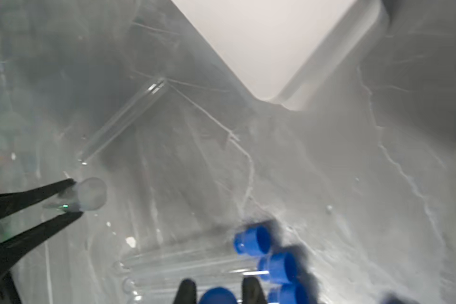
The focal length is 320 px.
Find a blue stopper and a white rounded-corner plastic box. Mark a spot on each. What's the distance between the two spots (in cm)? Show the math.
Blue stopper: pixel (250, 242), depth ≈ 19.0 cm
White rounded-corner plastic box: pixel (279, 0), depth ≈ 14.4 cm
Gap across the image ≈ 11.8 cm
Depth gap = 19.0 - 14.4 = 4.6 cm
Total distance = √(gap across the image² + depth gap²) = √(11.8² + 4.6²) = 12.7 cm
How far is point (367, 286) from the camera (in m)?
0.161
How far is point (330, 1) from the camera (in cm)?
13.1
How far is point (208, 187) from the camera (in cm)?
22.9
